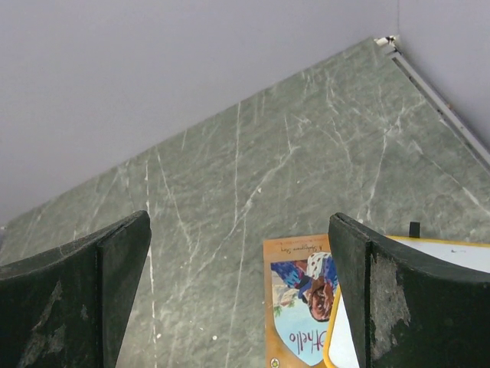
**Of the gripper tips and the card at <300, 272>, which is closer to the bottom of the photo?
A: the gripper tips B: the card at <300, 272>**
B

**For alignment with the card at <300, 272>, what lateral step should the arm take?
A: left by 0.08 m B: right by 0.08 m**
B

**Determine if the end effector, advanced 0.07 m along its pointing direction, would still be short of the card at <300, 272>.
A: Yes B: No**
A

